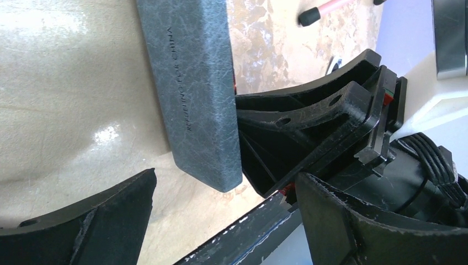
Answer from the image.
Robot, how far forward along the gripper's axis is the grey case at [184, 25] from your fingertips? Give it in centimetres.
4.9 cm
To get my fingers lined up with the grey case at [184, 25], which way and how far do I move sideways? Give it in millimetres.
left: 21 mm
